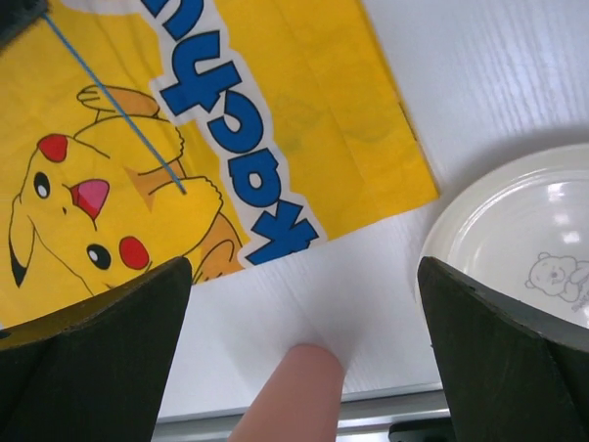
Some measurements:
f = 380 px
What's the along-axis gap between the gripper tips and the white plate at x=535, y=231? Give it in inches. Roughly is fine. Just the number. 3
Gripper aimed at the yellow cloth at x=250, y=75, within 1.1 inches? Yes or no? No.
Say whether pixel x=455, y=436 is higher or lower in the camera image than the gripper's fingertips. Lower.
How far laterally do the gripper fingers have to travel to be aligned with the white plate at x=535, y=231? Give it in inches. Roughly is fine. right by 6
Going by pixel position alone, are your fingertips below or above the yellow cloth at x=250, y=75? Below.
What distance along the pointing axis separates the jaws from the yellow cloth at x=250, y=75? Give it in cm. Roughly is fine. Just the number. 17
